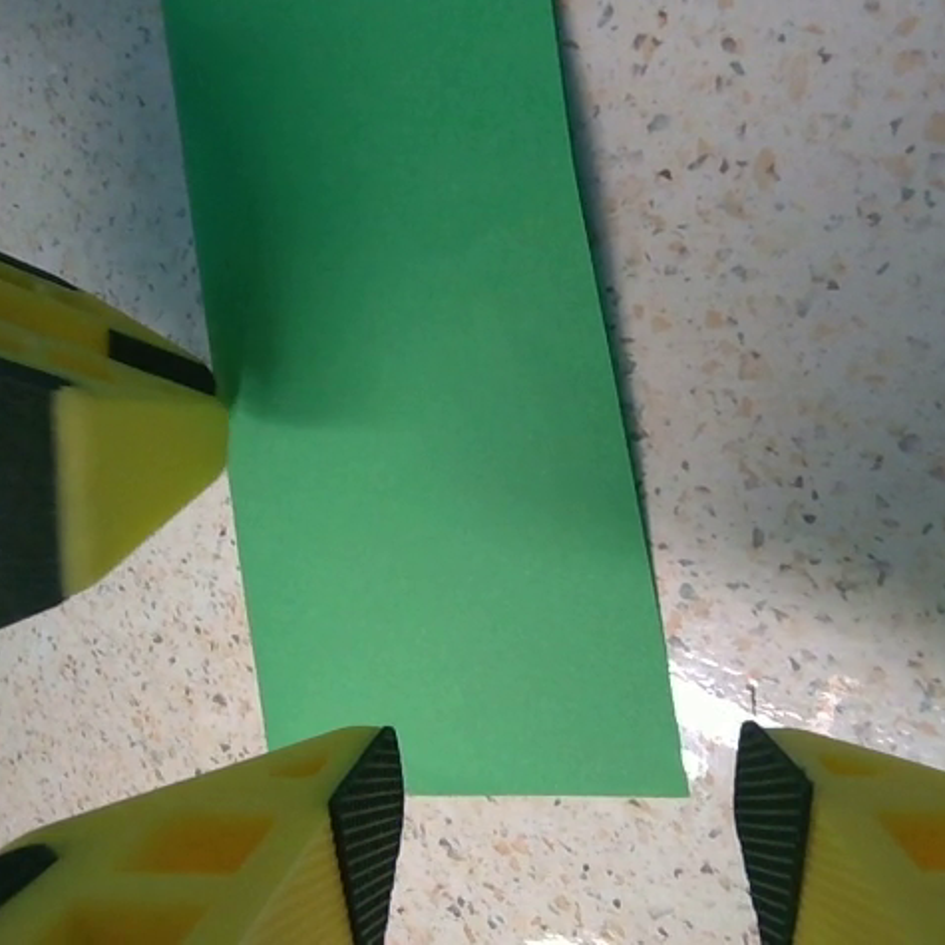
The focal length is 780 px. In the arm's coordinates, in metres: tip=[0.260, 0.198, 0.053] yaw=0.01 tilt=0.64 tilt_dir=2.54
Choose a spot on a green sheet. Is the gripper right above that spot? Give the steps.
Green sheet: pixel (446, 571)
Going straight down, the gripper lands at: (709, 652)
Gap right in the picture: about -0.056 m
Gap up in the picture: about 0.008 m
Picture right, in the arm's axes = (cos(yaw), sin(yaw)) = (cos(0.01), sin(0.01)) = (1.000, 0.010)
Picture up, in the arm's axes = (-sin(yaw), cos(yaw)) = (-0.010, 1.000)
Move = gap right * picture right + gap up * picture up = -0.056 * (1.000, 0.010) + 0.008 * (-0.010, 1.000) = (-0.056, 0.007) m
Target = tip + move = (0.260, 0.198) + (-0.056, 0.007) = (0.204, 0.205) m
Distance to move = sqrt((-0.056)^2 + 0.007^2) = 0.056 m
Lined up (within 0.02 m)? 0.056 >= 0.02, so no
